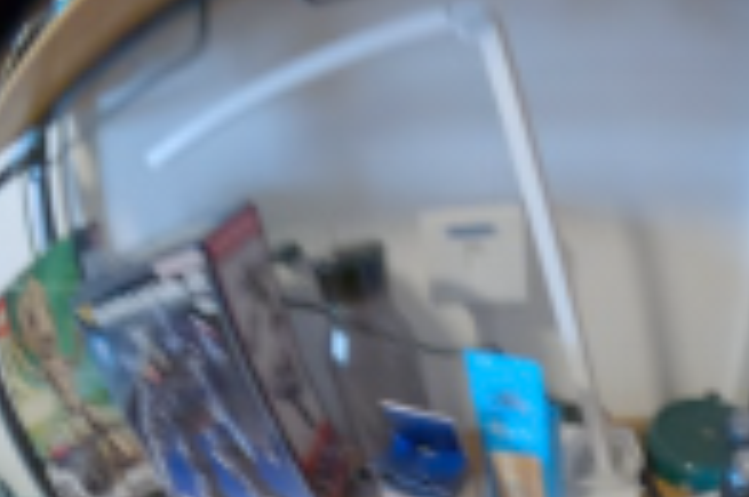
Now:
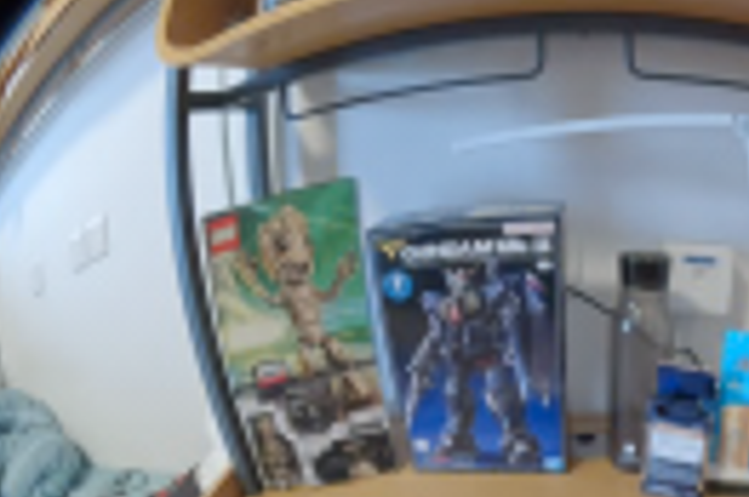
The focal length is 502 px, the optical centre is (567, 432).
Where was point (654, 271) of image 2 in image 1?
[355, 280]
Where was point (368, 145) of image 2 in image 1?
[122, 165]
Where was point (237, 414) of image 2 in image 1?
[48, 483]
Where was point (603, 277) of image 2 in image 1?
hidden
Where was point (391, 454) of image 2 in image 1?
out of view
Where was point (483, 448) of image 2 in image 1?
out of view
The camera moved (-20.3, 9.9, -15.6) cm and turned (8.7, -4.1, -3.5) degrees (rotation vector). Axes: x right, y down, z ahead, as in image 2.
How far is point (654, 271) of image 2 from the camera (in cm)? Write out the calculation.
In image 1: (355, 280)
Lens distortion: too large to triangulate
Depth ≈ 48.6 cm
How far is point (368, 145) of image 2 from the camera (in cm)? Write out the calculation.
In image 1: (122, 165)
Lens distortion: too large to triangulate
Depth ≈ 54.8 cm
